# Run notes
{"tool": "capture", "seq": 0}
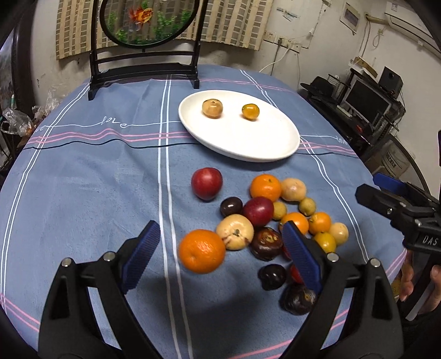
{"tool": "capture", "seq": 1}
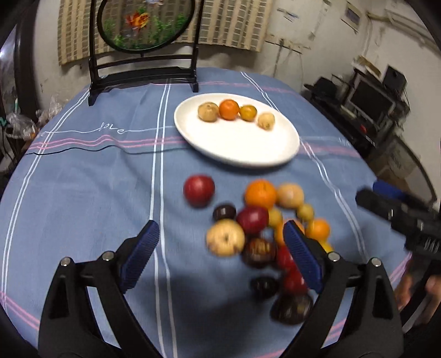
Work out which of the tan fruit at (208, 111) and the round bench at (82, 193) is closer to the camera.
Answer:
round bench
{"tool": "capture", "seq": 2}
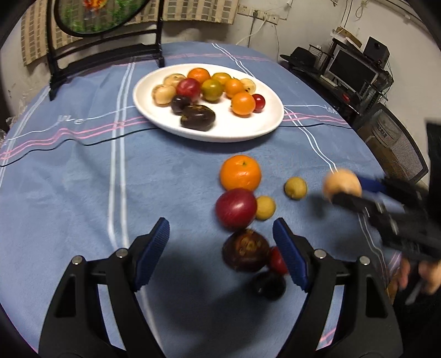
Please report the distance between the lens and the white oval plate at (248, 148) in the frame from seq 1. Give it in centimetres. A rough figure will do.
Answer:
31
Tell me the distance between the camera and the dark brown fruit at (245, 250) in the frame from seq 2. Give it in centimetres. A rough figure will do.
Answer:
13
